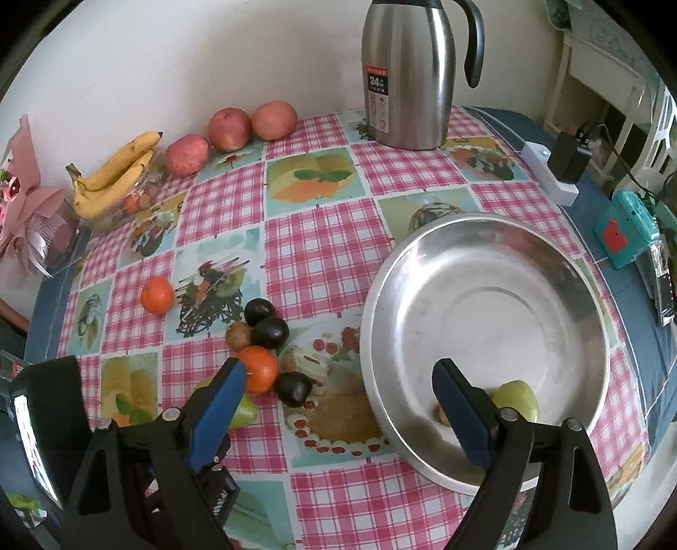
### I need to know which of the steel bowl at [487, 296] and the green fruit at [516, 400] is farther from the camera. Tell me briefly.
The steel bowl is deeper.

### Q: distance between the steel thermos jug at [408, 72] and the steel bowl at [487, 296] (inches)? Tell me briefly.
I'd say 10.4 inches.

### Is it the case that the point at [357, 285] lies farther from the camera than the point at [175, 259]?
no

